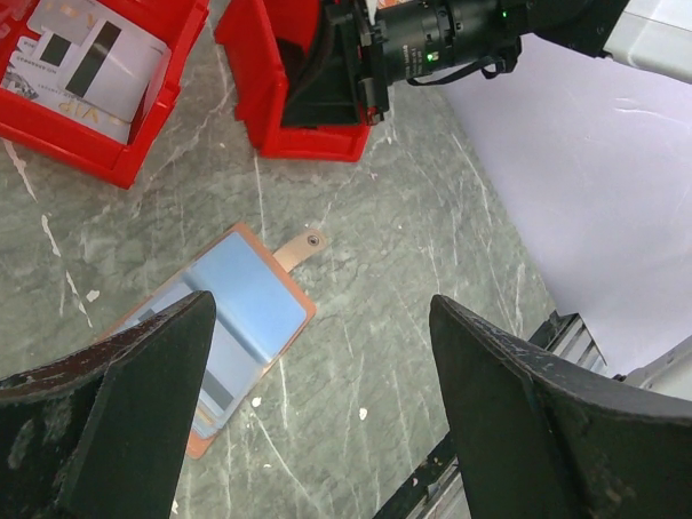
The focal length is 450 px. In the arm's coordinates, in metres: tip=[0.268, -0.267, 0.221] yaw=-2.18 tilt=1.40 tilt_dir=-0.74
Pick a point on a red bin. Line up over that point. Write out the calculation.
Red bin: at (167, 1)
Where the gripper would land: (146, 392)
Gap right in the image ≈ -0.057 m (measured in the arm's xy plane; from this camera angle, the point appears right of the landing spot)
Gap up in the image ≈ 0.299 m
Image right, in the arm's axes = (cos(yaw), sin(yaw)) = (cos(-2.18), sin(-2.18)) = (-0.572, -0.820)
Image up, in the arm's axes = (-sin(yaw), cos(yaw)) = (0.820, -0.572)
Move = gap right * image right + gap up * image up = -0.057 * (-0.572, -0.820) + 0.299 * (0.820, -0.572) = (0.278, -0.124) m
New position = tip + move = (0.268, -0.267) + (0.278, -0.124) = (0.546, -0.391) m
Length of the move = sqrt(0.278^2 + (-0.124)^2) = 0.304 m
Lined up already (within 0.02 m)? 0.304 >= 0.02, so no
